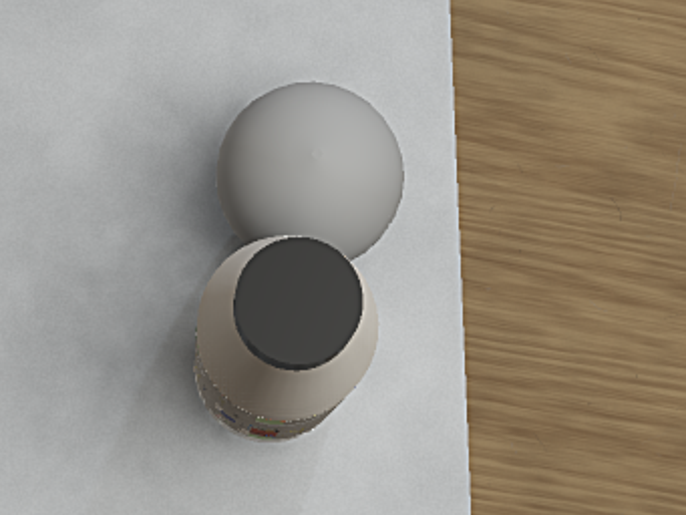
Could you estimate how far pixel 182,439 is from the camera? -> Measured from the camera, pixel 182,439 is 516 millimetres away.
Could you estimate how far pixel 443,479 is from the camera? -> Along the camera's viewing axis, pixel 443,479 is 521 millimetres out.
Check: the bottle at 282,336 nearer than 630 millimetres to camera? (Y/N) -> Y.
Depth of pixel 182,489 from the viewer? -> From the viewpoint of this photo, pixel 182,489 is 513 millimetres away.
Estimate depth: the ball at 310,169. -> The range from the camera to the ball at 310,169 is 477 millimetres.
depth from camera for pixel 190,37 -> Along the camera's viewing axis, pixel 190,37 is 539 millimetres out.
